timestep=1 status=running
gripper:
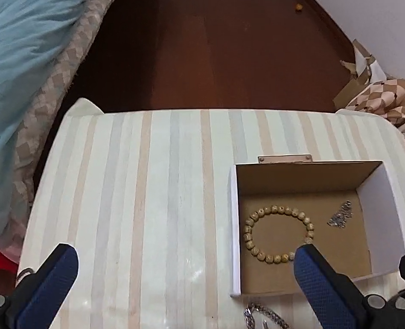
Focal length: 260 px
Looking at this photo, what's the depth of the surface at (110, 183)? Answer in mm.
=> 322
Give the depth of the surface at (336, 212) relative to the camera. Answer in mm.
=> 288
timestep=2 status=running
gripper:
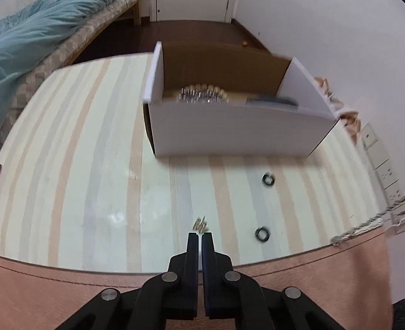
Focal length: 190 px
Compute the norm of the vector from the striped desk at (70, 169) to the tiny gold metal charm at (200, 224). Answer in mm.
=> 149
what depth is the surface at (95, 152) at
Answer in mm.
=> 188
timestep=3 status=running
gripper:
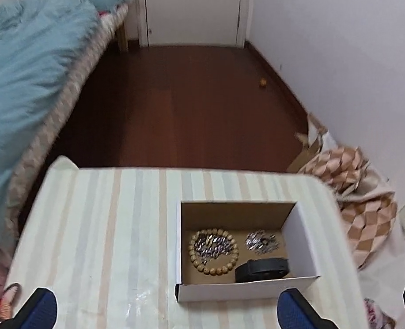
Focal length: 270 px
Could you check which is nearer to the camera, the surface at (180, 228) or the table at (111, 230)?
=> surface at (180, 228)
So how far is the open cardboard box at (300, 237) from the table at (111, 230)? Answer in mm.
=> 289
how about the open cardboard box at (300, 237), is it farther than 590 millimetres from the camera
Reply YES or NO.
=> NO
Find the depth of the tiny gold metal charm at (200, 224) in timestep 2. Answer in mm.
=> 159
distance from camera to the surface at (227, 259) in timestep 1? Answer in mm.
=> 270
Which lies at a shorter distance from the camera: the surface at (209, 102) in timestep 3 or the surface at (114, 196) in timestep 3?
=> surface at (114, 196) in timestep 3
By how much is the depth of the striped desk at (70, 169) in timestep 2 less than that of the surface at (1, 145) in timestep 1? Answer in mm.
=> 121
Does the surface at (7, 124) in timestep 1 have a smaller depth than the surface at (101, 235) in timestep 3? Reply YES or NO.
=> YES
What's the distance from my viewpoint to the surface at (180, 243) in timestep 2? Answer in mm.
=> 148
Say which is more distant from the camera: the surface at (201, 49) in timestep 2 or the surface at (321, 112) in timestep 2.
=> surface at (201, 49) in timestep 2
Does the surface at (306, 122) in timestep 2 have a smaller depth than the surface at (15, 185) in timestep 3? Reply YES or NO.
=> YES
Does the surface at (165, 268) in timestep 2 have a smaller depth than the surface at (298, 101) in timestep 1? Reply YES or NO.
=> YES
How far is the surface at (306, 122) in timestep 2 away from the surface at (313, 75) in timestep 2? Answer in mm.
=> 1005
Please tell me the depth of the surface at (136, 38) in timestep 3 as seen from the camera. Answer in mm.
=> 2184
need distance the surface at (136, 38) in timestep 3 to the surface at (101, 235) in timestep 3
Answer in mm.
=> 2218
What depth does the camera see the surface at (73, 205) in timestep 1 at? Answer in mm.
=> 307
